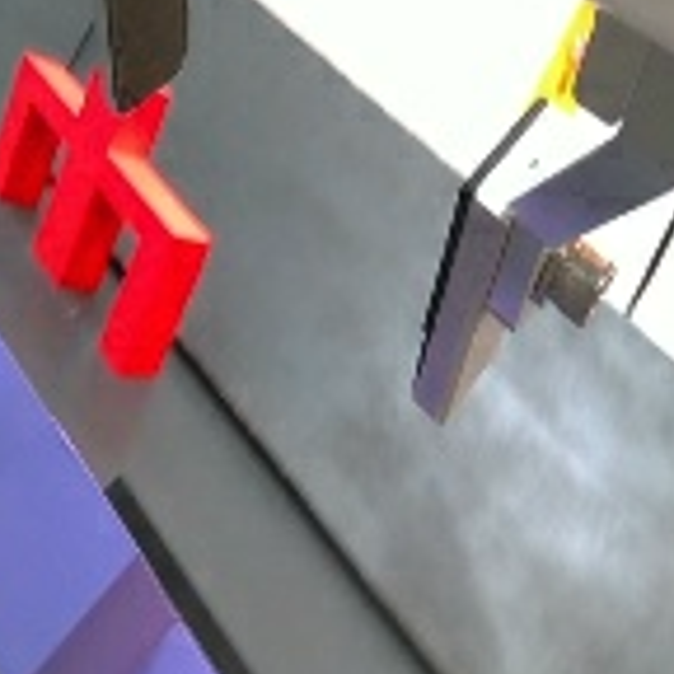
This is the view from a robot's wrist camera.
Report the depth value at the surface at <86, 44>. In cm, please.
54.6
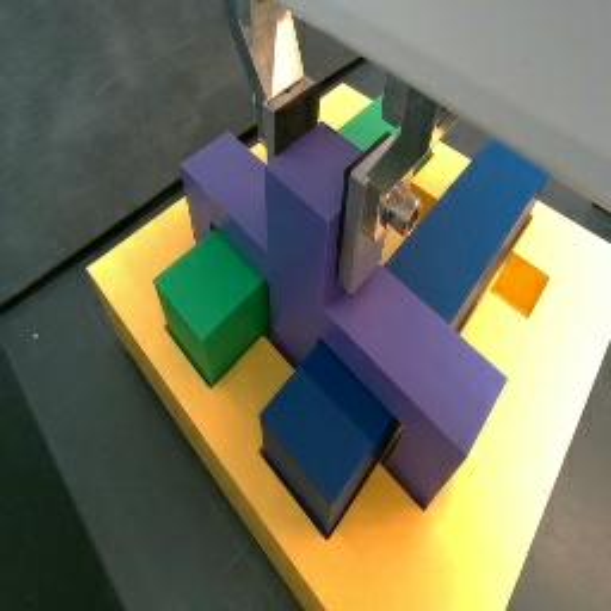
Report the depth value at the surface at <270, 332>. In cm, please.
19.8
